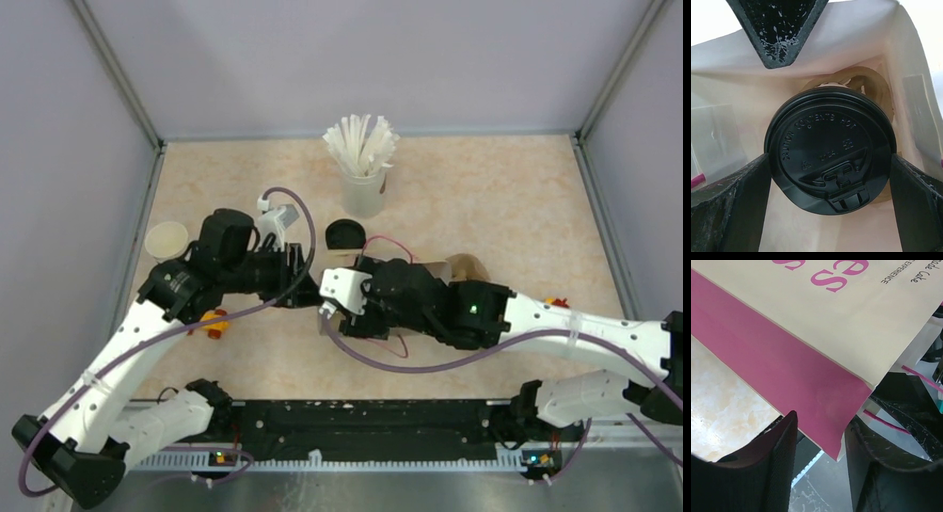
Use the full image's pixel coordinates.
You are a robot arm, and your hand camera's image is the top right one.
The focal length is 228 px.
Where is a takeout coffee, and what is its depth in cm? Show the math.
Location: (824, 134)
Opposite edges: (814, 88), (849, 212)
Apparent size = √((849 − 814)² + (212 − 88)²) = 129 px
Real size ≈ 8.3 cm
Distance = focal length × real size / apparent size = 228 × 8.3 / 129 = 14.7 cm
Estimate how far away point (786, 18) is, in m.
0.083
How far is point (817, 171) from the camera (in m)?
0.145
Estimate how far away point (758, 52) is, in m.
0.092
